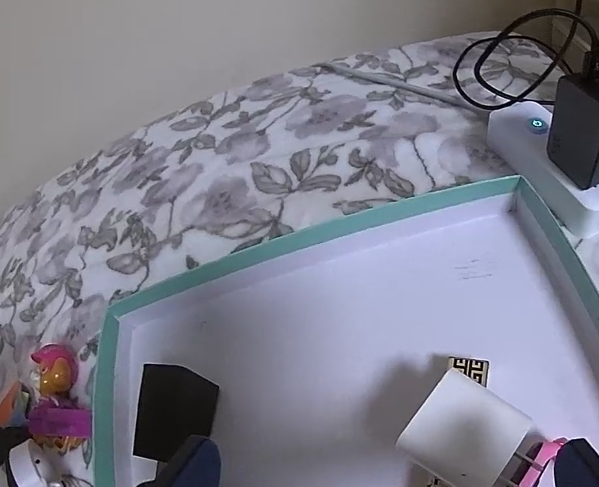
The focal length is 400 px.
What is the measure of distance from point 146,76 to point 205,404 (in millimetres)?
427

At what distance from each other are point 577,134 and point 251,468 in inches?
10.17

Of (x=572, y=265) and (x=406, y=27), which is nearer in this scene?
(x=572, y=265)

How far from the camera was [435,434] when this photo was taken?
0.133 m

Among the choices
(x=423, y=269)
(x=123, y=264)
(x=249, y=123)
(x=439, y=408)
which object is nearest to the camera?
(x=439, y=408)

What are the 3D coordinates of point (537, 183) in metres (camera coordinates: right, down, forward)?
(0.155, -0.046, 0.234)

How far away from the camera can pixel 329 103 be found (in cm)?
37.5

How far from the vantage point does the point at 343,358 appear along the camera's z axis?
211 millimetres

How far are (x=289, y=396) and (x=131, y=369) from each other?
0.124m

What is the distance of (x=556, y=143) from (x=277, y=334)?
206 mm

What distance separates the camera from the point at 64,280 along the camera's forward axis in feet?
1.152

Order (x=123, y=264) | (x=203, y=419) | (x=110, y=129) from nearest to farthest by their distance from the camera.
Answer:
(x=203, y=419), (x=123, y=264), (x=110, y=129)

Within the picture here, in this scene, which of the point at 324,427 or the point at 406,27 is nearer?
the point at 324,427

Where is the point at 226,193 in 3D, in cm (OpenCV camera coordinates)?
(-6.1, -4.3, 33.3)

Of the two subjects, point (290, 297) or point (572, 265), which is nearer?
point (572, 265)

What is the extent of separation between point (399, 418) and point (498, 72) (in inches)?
13.54

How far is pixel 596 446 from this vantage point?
135 mm

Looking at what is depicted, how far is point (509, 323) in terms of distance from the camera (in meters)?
0.191

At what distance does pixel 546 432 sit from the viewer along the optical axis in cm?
15.0

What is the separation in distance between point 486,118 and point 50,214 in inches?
20.07

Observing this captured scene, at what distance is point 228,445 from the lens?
0.659ft

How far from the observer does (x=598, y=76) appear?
0.157 m

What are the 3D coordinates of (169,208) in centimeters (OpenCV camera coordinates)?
(-11.7, -3.4, 35.1)
